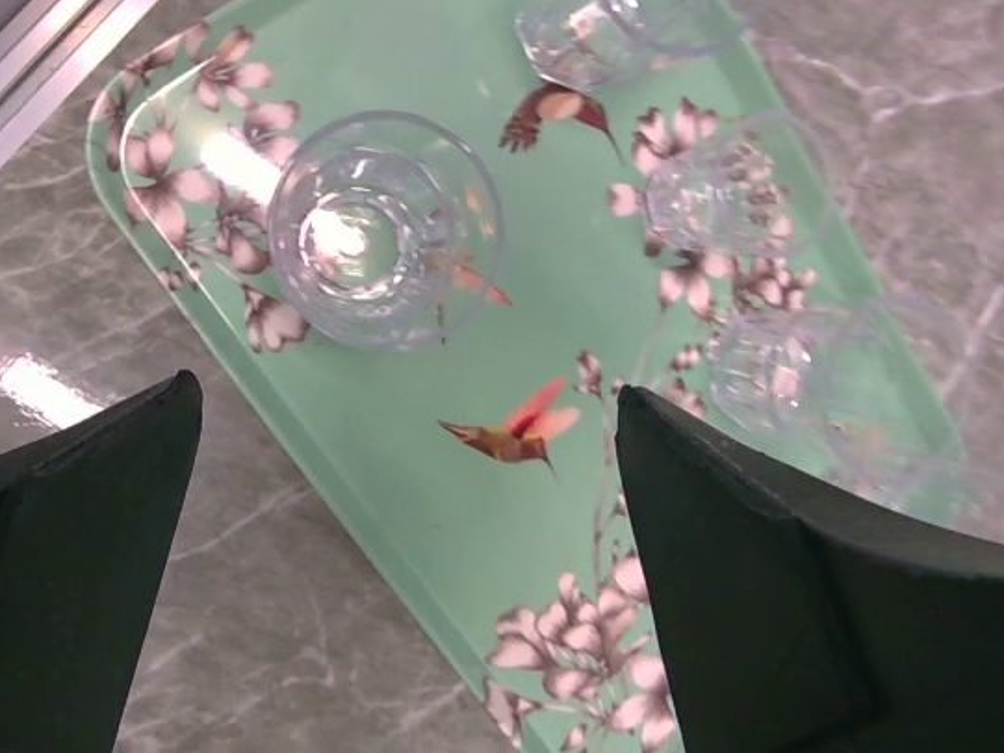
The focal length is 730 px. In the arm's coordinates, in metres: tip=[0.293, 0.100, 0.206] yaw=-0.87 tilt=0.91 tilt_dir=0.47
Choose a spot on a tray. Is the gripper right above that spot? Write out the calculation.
Tray: at (509, 557)
Going straight down, the gripper lands at: (310, 349)
Gap right in the image: about 0.100 m
Gap up in the image: about -0.106 m
Image right, in the arm's axes = (cos(yaw), sin(yaw)) = (cos(-0.87), sin(-0.87)) = (0.645, -0.764)
Image up, in the arm's axes = (-sin(yaw), cos(yaw)) = (0.764, 0.645)
Move = gap right * image right + gap up * image up = 0.100 * (0.645, -0.764) + (-0.106) * (0.764, 0.645) = (-0.016, -0.145) m
Target = tip + move = (0.293, 0.100) + (-0.016, -0.145) = (0.277, -0.045) m
Distance to move = sqrt((-0.016)^2 + (-0.145)^2) = 0.146 m
Lined up (within 0.02 m)? 0.146 >= 0.02, so no
